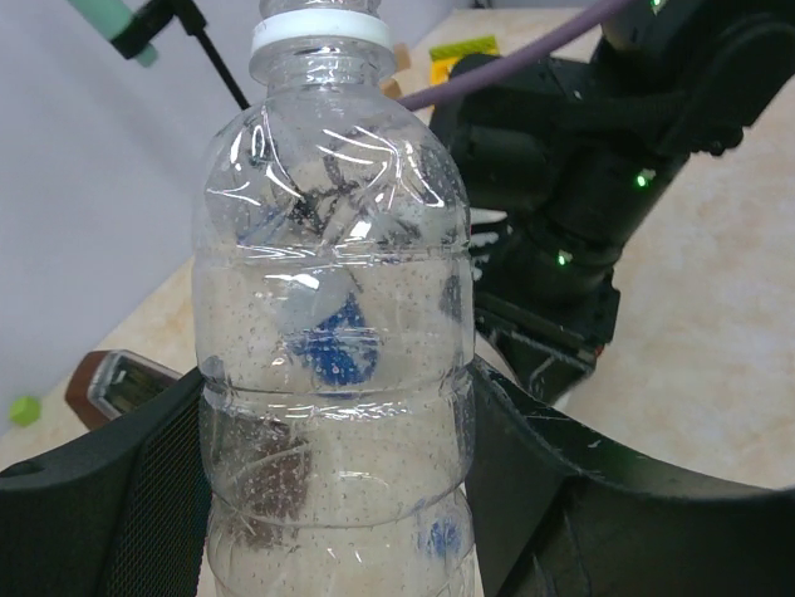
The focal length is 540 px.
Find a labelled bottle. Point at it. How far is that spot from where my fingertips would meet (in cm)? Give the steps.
Where the fingertips would meet: pixel (342, 366), depth ≈ 14.9 cm
Labelled bottle: pixel (335, 327), depth ≈ 9.5 cm
Ahead = object depth − fingertip depth = 9.5 − 14.9 = -5.4 cm
Right of the fingertips ≈ -0.1 cm
Down from the fingertips ≈ -1.4 cm
Distance = √(ahead² + right² + down²) = √((-5.4)² + (-0.1)² + (-1.4)²) = 5.6 cm
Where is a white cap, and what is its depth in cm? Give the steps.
Location: (309, 21)
Edges: (253, 32), (389, 28)
Size in the image = √((389 − 253)² + (32 − 28)²) = 136 px
Actual size ≈ 2.8 cm
Depth = focal length × actual size / size in the image = 540 × 2.8 / 136 = 11.1 cm
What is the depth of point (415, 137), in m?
0.10
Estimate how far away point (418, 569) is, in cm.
10.2
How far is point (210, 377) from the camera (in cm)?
10.5
